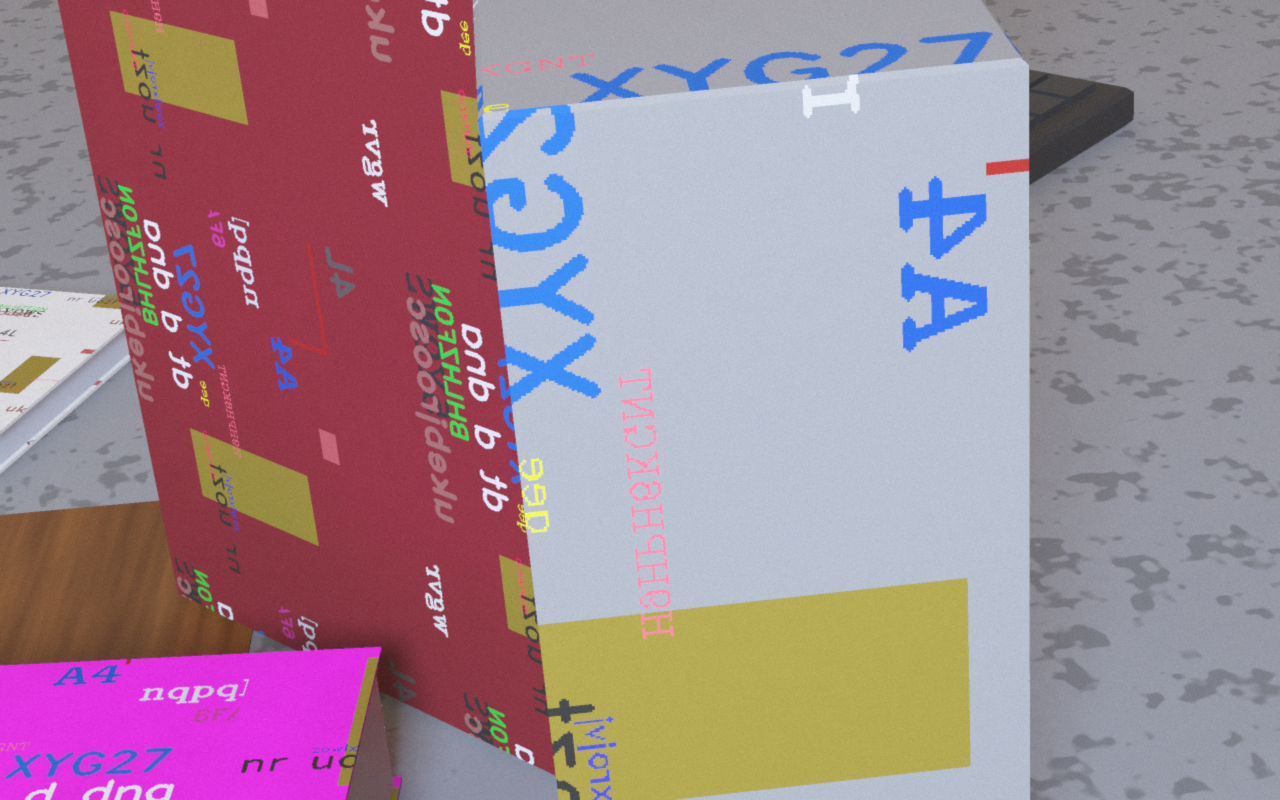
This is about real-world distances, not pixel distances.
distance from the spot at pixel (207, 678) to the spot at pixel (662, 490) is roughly 191 millimetres
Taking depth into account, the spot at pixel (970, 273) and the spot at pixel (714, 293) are 33 millimetres apart.
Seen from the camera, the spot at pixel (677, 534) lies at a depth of 308 millimetres.
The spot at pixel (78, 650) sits 543 millimetres from the camera.
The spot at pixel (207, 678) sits 467 millimetres from the camera.
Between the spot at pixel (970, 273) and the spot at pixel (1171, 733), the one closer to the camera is the spot at pixel (970, 273).
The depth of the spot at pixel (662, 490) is 305 millimetres.
